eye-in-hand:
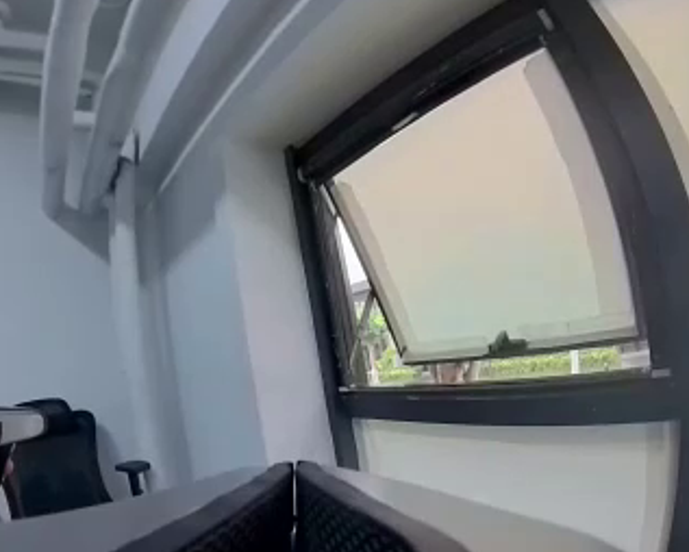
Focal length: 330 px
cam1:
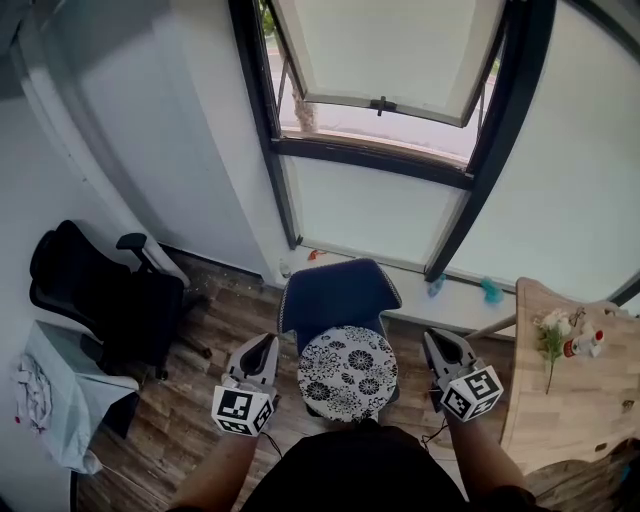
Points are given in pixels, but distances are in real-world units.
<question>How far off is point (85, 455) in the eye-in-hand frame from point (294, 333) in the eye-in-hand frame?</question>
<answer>approx. 109.3 cm</answer>
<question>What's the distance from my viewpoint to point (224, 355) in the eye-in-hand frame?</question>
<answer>approx. 87.9 cm</answer>
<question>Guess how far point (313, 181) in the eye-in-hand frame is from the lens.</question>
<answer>approx. 102.6 cm</answer>
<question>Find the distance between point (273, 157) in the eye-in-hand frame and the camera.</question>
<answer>approx. 98.9 cm</answer>
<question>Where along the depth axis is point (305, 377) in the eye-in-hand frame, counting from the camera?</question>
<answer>approx. 90.7 cm</answer>
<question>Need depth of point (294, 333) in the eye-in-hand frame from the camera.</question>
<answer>approx. 91.1 cm</answer>
